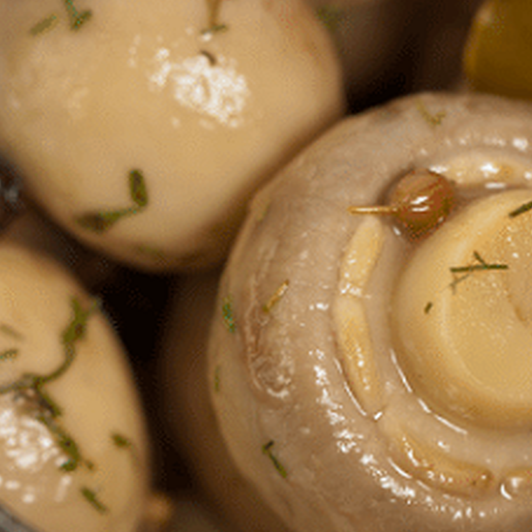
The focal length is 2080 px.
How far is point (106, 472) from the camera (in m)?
0.152
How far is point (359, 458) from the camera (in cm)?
13.5
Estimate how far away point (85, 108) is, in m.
0.153
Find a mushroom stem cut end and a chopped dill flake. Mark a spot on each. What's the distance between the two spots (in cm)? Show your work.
Mushroom stem cut end: at (516, 308), depth ≈ 13.6 cm
Chopped dill flake: at (43, 399), depth ≈ 15.0 cm
Offset across the image ≈ 3.4 cm
Depth offset = 15.0 - 13.6 = 1.4 cm
Straight-line distance = sqrt(offset across the image^2 + depth offset^2) = sqrt(3.4^2 + 1.4^2) = 3.7 cm
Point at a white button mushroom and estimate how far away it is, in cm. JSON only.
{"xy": [458, 338], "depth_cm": 13.4}
